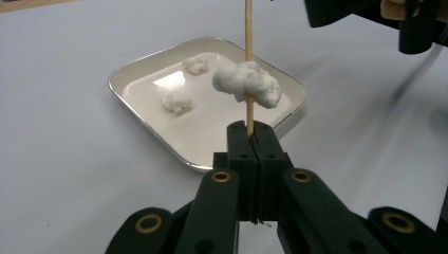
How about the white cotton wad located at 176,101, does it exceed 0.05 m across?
no

